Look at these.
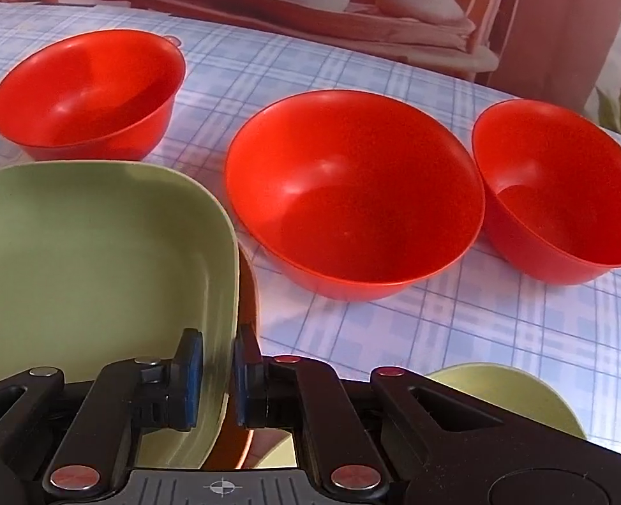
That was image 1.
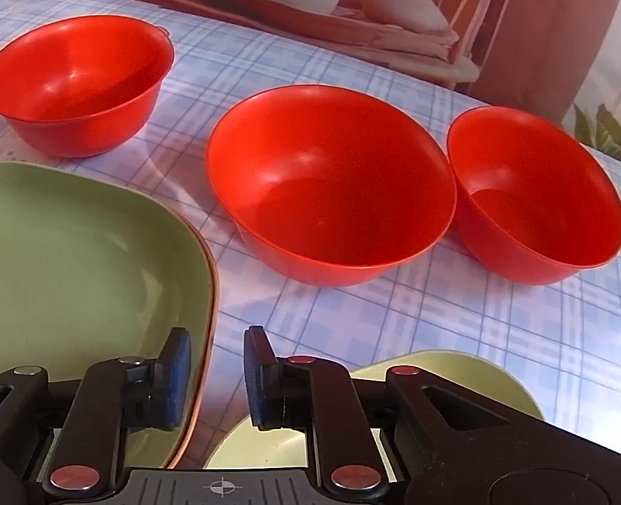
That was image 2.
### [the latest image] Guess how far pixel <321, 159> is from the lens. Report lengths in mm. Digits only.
269

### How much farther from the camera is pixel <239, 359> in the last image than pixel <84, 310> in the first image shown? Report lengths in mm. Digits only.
42

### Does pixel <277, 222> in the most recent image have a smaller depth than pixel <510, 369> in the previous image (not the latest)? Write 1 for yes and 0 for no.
0

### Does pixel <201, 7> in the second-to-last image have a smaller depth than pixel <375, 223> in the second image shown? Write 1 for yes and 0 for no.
0

